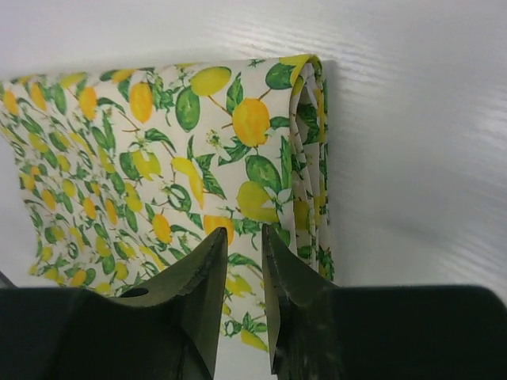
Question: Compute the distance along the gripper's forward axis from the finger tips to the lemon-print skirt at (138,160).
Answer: 0.072 m along the approach axis.

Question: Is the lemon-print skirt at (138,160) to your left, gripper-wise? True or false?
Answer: true

